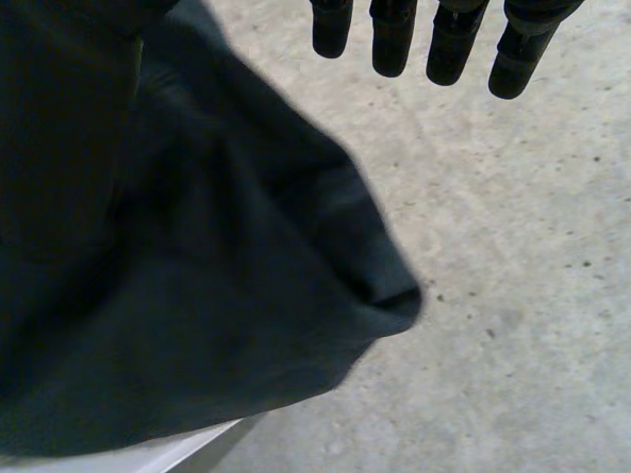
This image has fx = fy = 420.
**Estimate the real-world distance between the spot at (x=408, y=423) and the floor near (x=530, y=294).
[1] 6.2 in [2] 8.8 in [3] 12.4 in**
[2] 8.8 in

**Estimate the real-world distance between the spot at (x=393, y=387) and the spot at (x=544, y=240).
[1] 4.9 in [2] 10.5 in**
[2] 10.5 in

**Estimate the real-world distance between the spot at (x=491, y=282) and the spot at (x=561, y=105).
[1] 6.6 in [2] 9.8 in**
[2] 9.8 in

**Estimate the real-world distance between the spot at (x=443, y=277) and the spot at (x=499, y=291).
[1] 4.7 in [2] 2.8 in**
[2] 2.8 in

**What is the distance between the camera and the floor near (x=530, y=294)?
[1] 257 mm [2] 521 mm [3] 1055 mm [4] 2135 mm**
[2] 521 mm

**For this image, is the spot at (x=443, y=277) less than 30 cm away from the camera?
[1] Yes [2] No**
[2] No

